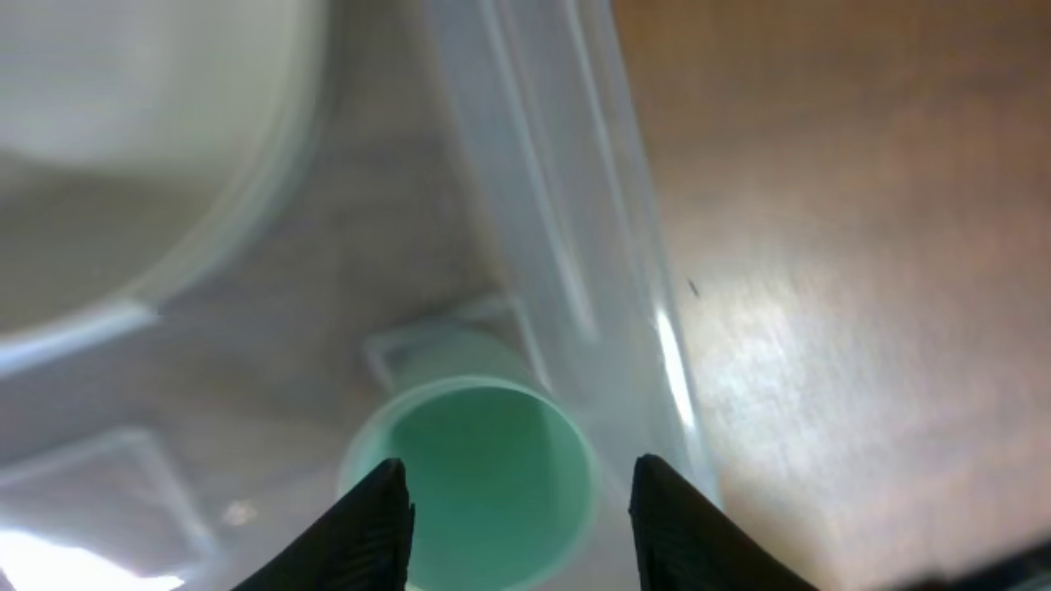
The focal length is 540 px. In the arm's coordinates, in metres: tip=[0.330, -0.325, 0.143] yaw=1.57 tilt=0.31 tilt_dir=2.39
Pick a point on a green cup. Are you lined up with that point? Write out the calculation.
Green cup: pixel (490, 448)
Going straight down, the gripper lands at: (451, 298)
Error right in the image ≈ 0.020 m
Error up in the image ≈ -0.088 m
Image right, in the arm's axes = (cos(yaw), sin(yaw)) = (cos(1.57), sin(1.57)) = (0.001, 1.000)
Image up, in the arm's axes = (-sin(yaw), cos(yaw)) = (-1.000, 0.001)
Move = error right · image right + error up · image up = 0.020 · (0.001, 1.000) + (-0.088) · (-1.000, 0.001) = (0.088, 0.020) m
Goal = tip + move = (0.330, -0.325) + (0.088, 0.020) = (0.418, -0.305) m
Distance to move = √(0.088² + 0.020²) = 0.090 m
Lined up (within 0.02 m)? 0.090 ≥ 0.02, so no
